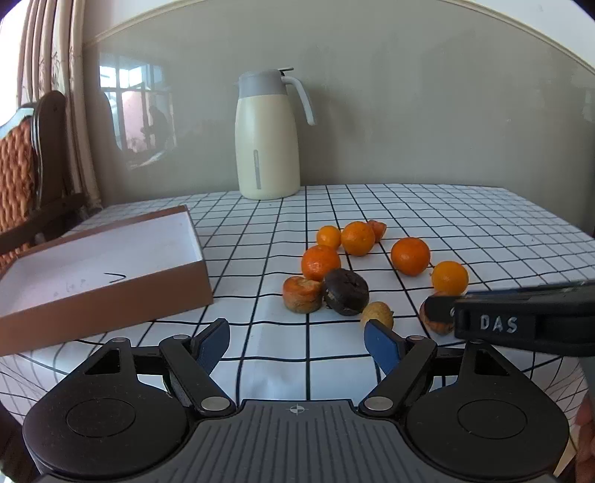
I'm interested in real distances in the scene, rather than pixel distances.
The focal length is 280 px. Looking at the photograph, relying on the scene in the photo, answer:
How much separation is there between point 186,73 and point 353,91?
0.423 meters

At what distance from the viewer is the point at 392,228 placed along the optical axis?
392mm

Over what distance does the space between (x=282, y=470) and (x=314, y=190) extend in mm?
603

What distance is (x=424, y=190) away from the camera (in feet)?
1.907

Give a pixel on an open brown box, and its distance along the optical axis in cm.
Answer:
[111,260], 34.1 cm

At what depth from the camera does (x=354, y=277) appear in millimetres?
230

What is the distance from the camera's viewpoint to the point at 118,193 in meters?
0.693

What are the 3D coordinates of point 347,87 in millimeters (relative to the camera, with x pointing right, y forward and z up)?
(118, 568, 405)

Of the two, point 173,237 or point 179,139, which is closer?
point 173,237

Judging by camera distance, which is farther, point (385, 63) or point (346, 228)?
point (385, 63)

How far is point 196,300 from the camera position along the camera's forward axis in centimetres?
24.2

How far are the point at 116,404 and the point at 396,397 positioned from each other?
0.072 m

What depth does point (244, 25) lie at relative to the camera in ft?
1.628

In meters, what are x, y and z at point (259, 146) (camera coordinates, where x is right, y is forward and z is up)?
(-0.073, 0.506, 0.214)

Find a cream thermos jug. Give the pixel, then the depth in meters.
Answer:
[265,134], 0.498 meters

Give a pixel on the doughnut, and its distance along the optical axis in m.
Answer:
[346, 285], 0.217 m

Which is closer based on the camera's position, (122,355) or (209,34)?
(122,355)

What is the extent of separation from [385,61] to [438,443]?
73.4 centimetres

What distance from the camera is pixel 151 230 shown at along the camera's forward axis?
38.2 cm

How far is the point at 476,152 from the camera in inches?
24.12
